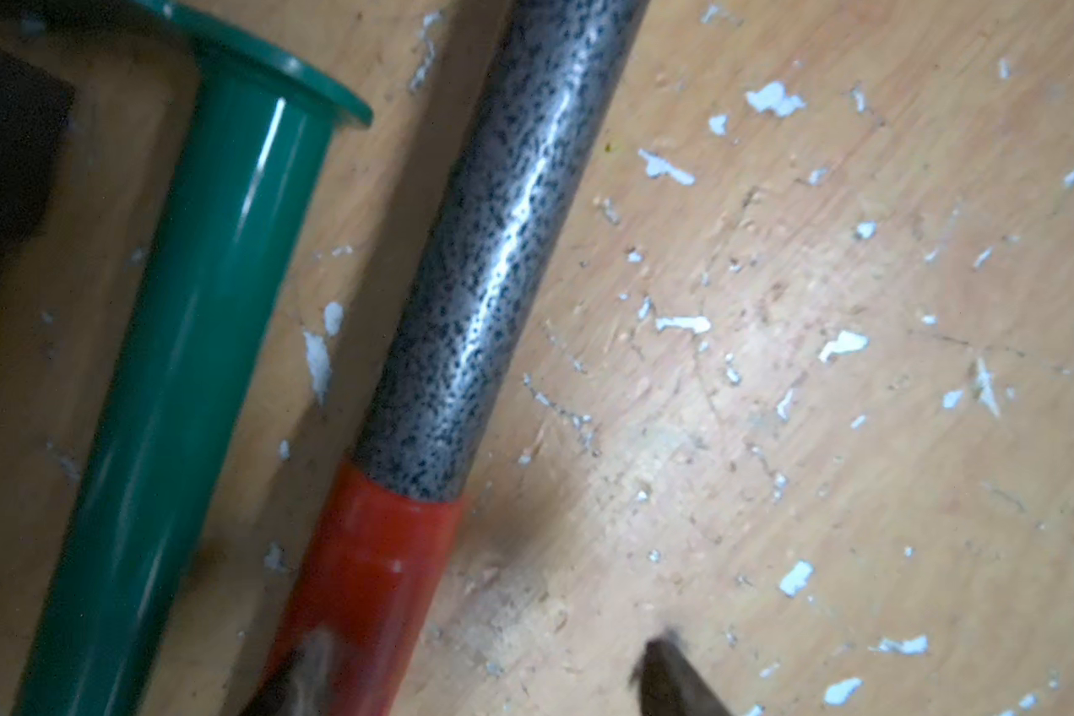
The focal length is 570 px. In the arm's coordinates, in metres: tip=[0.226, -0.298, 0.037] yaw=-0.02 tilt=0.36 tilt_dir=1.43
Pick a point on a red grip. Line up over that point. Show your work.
Red grip: at (381, 543)
Where the gripper would land: (458, 571)
Error right in the picture ≈ -0.014 m
Error up in the picture ≈ 0.019 m
Picture right, in the arm's axes = (cos(yaw), sin(yaw)) = (cos(-0.02), sin(-0.02)) = (1.000, -0.020)
Picture up, in the arm's axes = (-sin(yaw), cos(yaw)) = (0.020, 1.000)
Move = error right * picture right + error up * picture up = -0.014 * (1.000, -0.020) + 0.019 * (0.020, 1.000) = (-0.014, 0.019) m
Goal = tip + move = (0.226, -0.298) + (-0.014, 0.019) = (0.212, -0.279) m
Length of the move = sqrt((-0.014)^2 + 0.019^2) = 0.024 m
Lined up already (within 0.02 m)? 0.024 >= 0.02, so no
